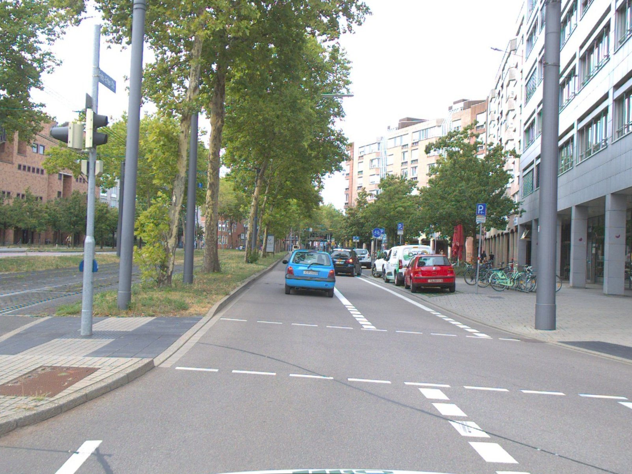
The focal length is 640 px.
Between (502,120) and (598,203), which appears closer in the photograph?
(598,203)

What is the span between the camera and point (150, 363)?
755 centimetres

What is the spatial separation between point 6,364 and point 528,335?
10.2m

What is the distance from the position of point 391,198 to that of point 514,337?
43.3 m

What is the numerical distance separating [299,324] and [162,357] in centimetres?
481

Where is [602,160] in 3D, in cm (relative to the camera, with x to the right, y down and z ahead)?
(1138, -289, 2543)

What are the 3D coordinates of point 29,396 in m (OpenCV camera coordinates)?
(-2.67, 1.41, 5.90)

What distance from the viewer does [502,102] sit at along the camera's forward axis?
6706 centimetres

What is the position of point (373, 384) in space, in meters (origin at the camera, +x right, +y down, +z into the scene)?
(0.68, 1.66, 7.55)

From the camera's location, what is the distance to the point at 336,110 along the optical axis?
45.7 meters

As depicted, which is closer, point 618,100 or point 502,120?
point 618,100

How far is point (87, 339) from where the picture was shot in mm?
9801

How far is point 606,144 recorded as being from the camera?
25850 millimetres

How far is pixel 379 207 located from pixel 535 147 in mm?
15870

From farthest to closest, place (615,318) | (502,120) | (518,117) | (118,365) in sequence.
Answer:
(502,120) → (518,117) → (615,318) → (118,365)

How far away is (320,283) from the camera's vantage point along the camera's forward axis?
760 inches

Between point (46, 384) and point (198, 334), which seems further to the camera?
point (198, 334)

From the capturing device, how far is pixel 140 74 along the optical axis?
13.1 meters

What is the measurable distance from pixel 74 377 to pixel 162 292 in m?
9.09

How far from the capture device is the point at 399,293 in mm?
24512

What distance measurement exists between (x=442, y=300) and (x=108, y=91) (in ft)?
45.8

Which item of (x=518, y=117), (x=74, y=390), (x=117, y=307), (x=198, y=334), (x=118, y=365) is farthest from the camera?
(x=518, y=117)

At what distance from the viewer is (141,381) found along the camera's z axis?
22.7ft
